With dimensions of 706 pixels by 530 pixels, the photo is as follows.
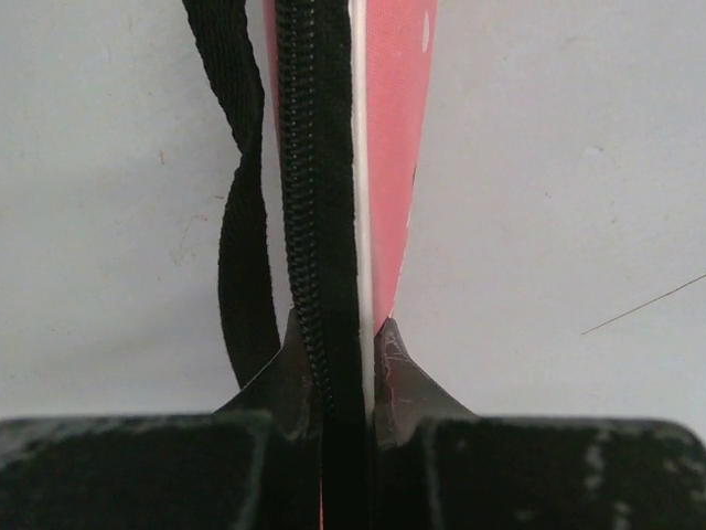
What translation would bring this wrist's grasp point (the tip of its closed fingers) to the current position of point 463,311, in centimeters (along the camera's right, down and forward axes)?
(5.0, 0.3, 6.5)

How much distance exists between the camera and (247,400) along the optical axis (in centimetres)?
8.1

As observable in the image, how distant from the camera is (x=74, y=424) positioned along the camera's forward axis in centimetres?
3.4

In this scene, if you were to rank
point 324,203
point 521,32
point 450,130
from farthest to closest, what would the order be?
point 450,130 → point 521,32 → point 324,203

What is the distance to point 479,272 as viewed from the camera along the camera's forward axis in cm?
20.4

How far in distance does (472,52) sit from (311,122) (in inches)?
4.80

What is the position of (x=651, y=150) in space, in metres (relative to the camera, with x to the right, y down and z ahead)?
(0.104, -0.040, 0.162)

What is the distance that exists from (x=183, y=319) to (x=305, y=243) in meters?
0.23

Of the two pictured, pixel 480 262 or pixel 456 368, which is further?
pixel 456 368

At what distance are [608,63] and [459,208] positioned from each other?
72 millimetres

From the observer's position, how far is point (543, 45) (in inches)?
6.39

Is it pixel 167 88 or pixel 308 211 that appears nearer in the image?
pixel 308 211

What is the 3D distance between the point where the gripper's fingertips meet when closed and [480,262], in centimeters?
7.8

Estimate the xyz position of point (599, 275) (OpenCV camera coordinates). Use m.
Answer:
(0.098, 0.004, 0.186)

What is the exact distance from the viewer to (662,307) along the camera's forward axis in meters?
0.18

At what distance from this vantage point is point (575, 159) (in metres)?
0.17

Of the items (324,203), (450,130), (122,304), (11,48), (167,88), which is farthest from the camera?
(122,304)

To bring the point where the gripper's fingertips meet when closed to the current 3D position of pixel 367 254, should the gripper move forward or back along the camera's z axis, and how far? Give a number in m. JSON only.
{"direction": "back", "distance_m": 0.068}

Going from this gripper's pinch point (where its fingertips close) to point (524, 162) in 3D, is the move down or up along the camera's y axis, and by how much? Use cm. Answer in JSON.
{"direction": "up", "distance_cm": 5.7}

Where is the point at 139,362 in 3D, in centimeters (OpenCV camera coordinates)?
(-14.5, 6.6, 32.4)

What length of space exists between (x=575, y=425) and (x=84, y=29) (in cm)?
27.7

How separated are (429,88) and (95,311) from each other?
0.868ft

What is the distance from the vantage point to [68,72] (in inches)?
9.68

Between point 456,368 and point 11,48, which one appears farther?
point 11,48

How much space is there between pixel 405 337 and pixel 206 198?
12.3 centimetres

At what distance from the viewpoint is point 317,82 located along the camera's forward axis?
0.07m

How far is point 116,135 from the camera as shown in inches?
9.87
